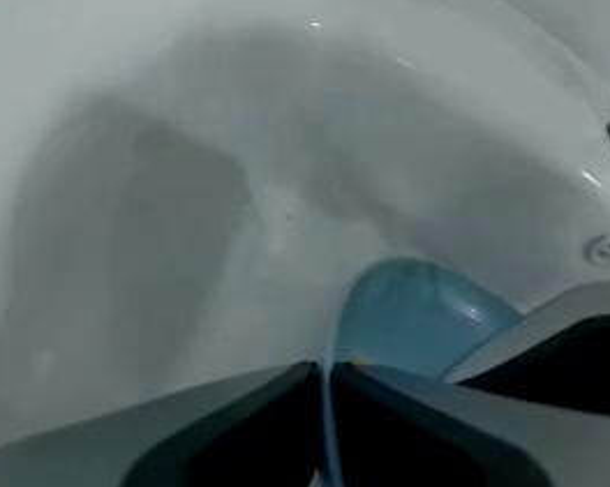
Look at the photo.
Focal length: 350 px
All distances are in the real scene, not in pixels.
Please compute the straight-line distance between pixel 493,56 and pixel 107,5. Roughly is fine.

7 inches

Need depth of pixel 493,56 from the camera. Roughly is fine.

6 inches

Depth of pixel 149,105 from the viewer? Roughly is fine.

4 inches

